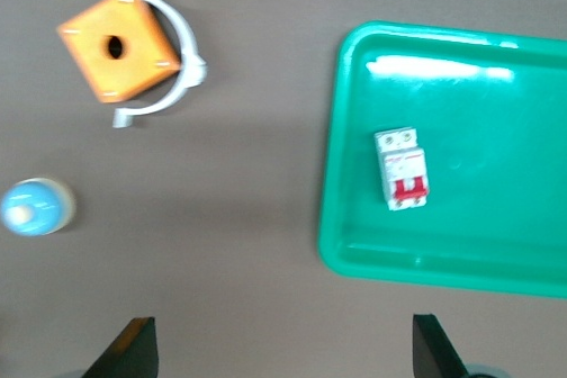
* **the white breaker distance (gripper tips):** 0.267 m.
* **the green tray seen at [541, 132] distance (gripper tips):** 0.399 m.
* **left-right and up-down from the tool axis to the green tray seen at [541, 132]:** 0.255 m to the right, then 0.060 m up.
